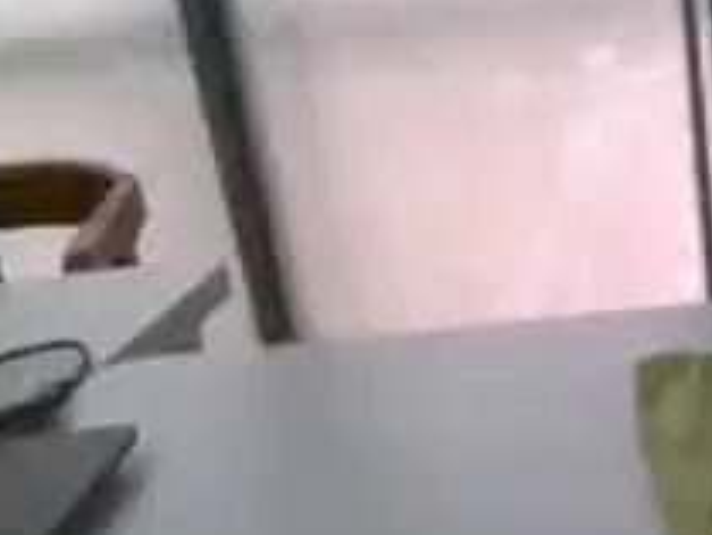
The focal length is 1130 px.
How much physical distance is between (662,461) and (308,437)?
156mm

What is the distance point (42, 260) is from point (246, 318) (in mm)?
306

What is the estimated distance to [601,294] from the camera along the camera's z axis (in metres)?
1.703

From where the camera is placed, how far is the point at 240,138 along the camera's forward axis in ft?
5.891

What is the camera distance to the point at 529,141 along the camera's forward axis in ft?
5.497

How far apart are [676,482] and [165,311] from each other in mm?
410

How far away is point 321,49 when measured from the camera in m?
1.733

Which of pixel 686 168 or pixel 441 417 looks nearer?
pixel 441 417

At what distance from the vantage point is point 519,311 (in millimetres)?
1752

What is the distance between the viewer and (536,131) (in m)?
1.668

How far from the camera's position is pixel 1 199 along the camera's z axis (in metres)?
1.765

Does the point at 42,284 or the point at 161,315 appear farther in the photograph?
the point at 42,284

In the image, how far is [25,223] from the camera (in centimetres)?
176.2

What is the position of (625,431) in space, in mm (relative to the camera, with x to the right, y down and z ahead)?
(101, 61, 413)

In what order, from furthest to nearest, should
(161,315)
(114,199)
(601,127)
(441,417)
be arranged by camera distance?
(601,127) > (114,199) > (161,315) > (441,417)

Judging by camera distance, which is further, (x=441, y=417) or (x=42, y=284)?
(x=42, y=284)

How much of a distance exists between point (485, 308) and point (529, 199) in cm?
19.0

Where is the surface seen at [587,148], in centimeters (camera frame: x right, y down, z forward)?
(34.0, -17.6, 165.2)

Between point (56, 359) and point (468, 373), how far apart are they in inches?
9.50

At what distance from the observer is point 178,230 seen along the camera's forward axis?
189.6 centimetres

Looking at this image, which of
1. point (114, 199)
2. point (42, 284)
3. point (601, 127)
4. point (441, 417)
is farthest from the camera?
point (601, 127)

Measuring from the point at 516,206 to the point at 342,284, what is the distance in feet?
1.013

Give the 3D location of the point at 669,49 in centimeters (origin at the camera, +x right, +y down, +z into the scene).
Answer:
(43.8, -30.8, 156.8)
